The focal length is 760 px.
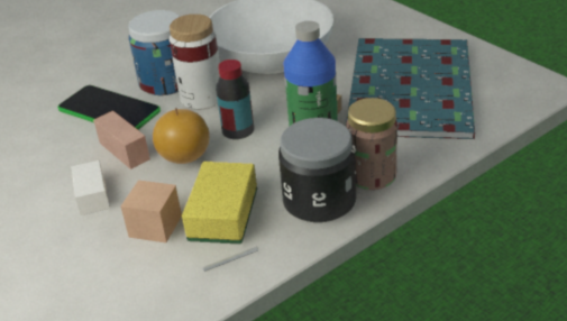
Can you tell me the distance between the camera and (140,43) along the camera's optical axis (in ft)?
3.536

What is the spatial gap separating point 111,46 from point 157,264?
1.748 ft

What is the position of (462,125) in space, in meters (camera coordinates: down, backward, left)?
(-0.047, -0.997, -0.235)

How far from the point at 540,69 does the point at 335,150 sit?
444 millimetres

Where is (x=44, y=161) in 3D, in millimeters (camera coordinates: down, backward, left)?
(1, -1021, 320)

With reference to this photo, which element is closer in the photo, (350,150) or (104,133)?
(350,150)

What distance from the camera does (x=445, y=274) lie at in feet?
6.001

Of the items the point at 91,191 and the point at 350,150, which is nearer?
the point at 350,150

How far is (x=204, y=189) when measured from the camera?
34.88 inches

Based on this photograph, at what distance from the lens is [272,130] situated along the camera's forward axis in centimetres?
103.8

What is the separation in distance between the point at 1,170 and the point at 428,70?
2.010ft

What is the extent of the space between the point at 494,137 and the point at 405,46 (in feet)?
0.815

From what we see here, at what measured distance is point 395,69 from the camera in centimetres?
112.1

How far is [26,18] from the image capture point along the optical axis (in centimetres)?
137.1

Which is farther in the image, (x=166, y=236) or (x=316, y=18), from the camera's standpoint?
(x=316, y=18)

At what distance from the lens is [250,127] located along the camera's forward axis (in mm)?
1029

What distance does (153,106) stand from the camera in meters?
1.094
